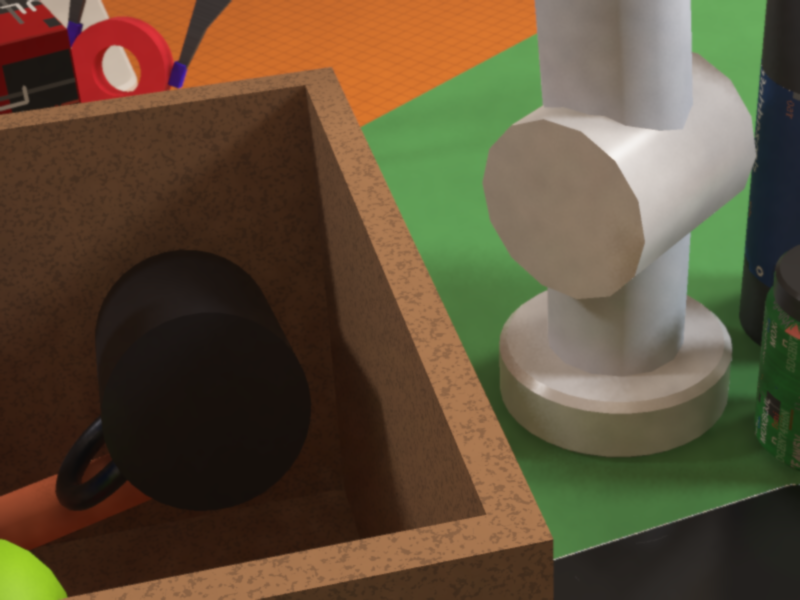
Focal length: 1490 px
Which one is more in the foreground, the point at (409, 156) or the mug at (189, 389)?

The mug at (189, 389)

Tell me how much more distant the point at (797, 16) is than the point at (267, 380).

16.3 cm

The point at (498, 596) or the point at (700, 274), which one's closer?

The point at (498, 596)

